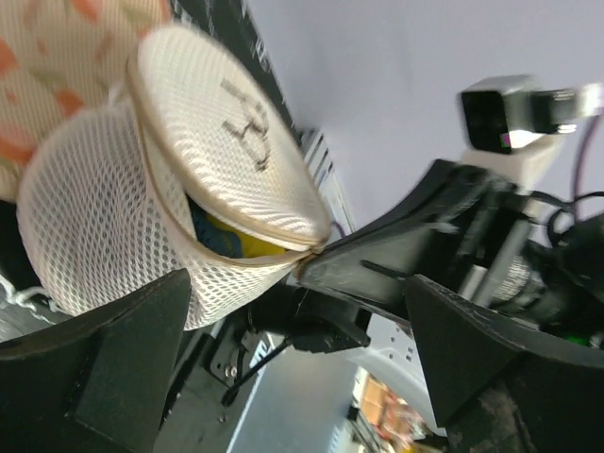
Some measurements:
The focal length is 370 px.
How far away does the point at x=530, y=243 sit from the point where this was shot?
23.4 cm

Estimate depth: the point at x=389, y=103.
54.3 cm

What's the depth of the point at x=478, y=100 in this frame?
22.4 cm

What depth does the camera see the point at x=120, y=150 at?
19.2 cm

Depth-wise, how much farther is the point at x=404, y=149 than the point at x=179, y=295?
46.5 cm

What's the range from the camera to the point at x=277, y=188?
20.0 cm

